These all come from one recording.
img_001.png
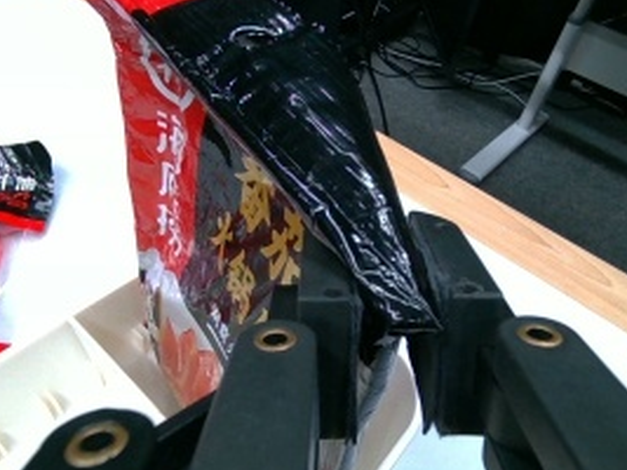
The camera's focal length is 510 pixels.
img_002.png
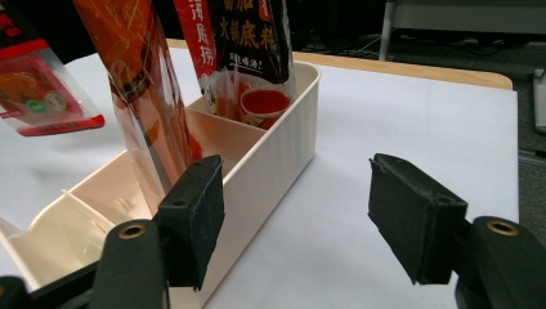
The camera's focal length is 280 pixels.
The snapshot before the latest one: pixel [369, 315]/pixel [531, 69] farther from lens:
pixel [531, 69]
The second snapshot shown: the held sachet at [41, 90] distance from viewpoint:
0.28 m
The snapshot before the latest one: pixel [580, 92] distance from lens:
1.85 m
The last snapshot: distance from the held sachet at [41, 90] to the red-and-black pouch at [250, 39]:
0.23 m
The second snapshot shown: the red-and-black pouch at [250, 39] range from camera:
0.20 m
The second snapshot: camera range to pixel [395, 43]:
1.92 m
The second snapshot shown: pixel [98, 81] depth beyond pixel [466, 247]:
0.44 m
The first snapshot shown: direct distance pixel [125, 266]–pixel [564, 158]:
1.58 m
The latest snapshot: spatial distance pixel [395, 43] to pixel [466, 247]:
2.17 m
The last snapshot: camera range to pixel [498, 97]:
0.33 m
